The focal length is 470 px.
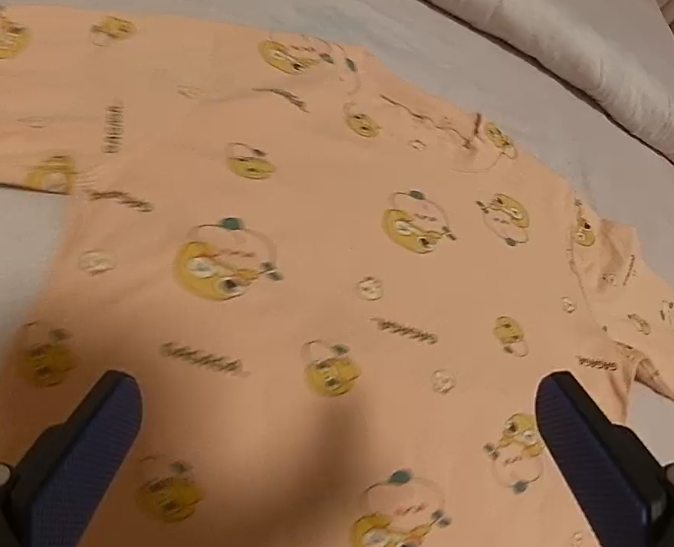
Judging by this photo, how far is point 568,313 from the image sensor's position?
0.294m

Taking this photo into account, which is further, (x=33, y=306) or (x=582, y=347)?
(x=582, y=347)

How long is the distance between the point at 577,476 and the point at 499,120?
1.077 feet

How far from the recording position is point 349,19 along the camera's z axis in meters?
0.332

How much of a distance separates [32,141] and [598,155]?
18.70 inches

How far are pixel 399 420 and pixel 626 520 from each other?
0.486 feet

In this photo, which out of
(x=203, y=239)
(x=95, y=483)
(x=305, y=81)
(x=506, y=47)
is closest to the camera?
(x=95, y=483)

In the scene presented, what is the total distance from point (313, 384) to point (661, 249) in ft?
1.341

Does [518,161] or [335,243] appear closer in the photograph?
[335,243]

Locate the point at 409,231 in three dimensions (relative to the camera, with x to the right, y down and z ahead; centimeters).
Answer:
(4.1, -2.3, 26.5)

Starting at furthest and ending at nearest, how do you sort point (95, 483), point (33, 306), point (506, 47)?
point (506, 47)
point (33, 306)
point (95, 483)

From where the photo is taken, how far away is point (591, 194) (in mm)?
378

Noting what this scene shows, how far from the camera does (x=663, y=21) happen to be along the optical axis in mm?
764

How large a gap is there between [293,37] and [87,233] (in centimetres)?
19.7

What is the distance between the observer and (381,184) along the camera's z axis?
27.2cm

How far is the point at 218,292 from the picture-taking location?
20.2 centimetres

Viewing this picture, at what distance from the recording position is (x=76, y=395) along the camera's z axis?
0.157 meters

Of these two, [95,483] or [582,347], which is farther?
[582,347]

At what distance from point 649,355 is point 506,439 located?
0.641ft

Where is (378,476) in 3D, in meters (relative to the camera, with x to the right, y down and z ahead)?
(0.018, 0.089, 0.194)

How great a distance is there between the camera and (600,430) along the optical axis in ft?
0.277

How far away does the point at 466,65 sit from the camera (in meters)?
0.374

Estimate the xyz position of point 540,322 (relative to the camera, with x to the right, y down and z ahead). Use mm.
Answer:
(126, 32, 275)
